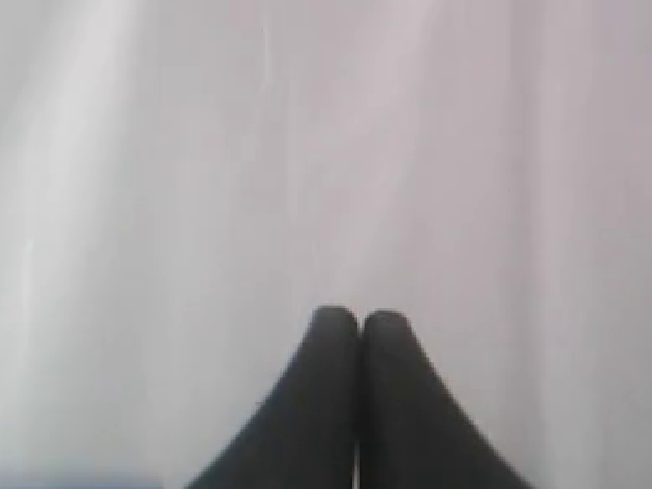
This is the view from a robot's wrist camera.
The white curtain at (245, 37) appears at a camera distance of 65.9 cm.
Along the camera's viewing axis, the spot at (139, 280) is 65.3 cm out.
Measured in 3D, the distance from the white curtain at (245, 37) to the spot at (503, 2) is 23.2 cm.
Measured in 3D, the distance from the spot at (139, 280) to the spot at (445, 486) is 59.7 cm.
The estimated depth of the spot at (513, 273) from the camera is 72.4 cm.
In this image, the depth of the spot at (280, 282) is roughly 67.8 cm.
Along the camera's viewing axis, the spot at (565, 257) is 73.4 cm out.
